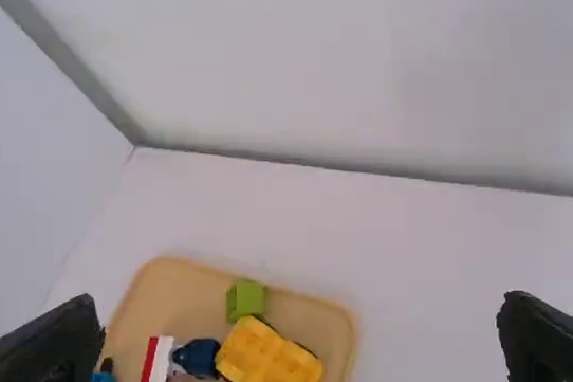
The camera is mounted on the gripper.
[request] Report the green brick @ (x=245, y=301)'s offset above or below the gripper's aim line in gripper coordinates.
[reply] down by 0.233 metres
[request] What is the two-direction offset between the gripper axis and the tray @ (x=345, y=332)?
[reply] right by 0.043 metres, down by 0.240 metres
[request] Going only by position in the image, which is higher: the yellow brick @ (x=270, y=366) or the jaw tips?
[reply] the jaw tips
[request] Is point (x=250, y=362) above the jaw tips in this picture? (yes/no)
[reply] no
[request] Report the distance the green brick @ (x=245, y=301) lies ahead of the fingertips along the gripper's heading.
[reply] 0.244 metres
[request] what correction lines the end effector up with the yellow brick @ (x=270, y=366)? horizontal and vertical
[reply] left by 0.026 metres, down by 0.252 metres
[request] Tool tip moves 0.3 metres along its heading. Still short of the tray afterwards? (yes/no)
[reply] no
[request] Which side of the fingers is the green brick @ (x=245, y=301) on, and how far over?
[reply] left by 0.054 metres
